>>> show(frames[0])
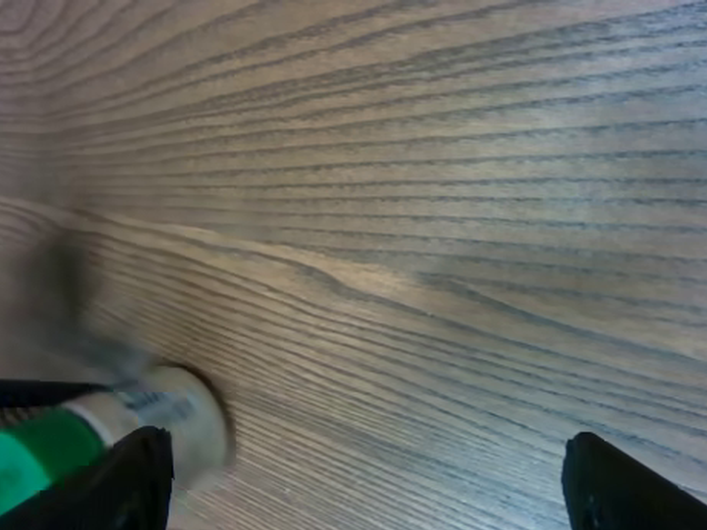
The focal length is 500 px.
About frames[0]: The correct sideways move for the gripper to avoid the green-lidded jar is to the right.
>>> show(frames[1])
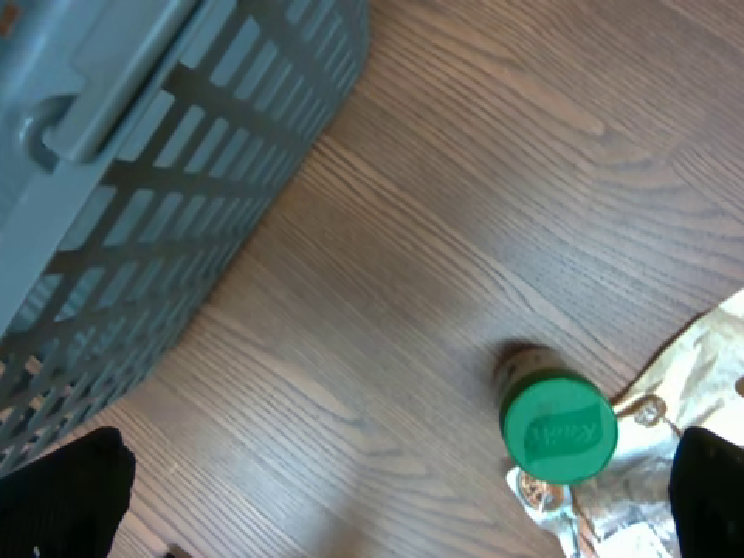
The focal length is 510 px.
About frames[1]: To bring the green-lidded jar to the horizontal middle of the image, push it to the left.
